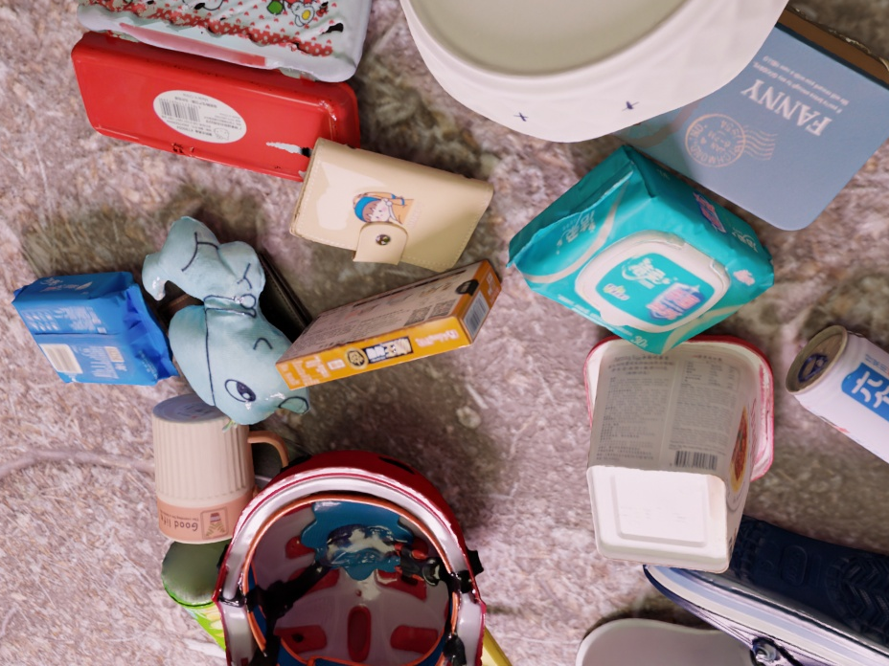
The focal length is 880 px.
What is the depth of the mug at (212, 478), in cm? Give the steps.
Opposite edges: (195, 395), (195, 544)
Physical size ≈ 12.7 cm
Size in the image = 544 - 395 = 149 px
Depth = focal length × physical size / size in the image = 880 × 12.7 / 149 = 75.0 cm
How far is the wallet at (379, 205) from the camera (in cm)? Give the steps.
Opposite edges: (300, 188), (472, 234)
Physical size ≈ 11.5 cm
Size in the image = √((472 - 300)² + (234 - 188)²) = 178 px
Depth = focal length × physical size / size in the image = 880 × 11.5 / 178 = 56.9 cm
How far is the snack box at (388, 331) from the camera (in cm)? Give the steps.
Opposite edges: (276, 367), (499, 294)
Physical size ≈ 16.3 cm
Size in the image = √((499 - 276)² + (367 - 294)²) = 235 px
Depth = focal length × physical size / size in the image = 880 × 16.3 / 235 = 61.0 cm
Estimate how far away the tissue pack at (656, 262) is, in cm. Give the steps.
Opposite edges: (553, 201), (728, 316)
Physical size ≈ 11.9 cm
Size in the image = √((728 - 553)² + (316 - 201)²) = 209 px
Depth = focal length × physical size / size in the image = 880 × 11.9 / 209 = 50.1 cm
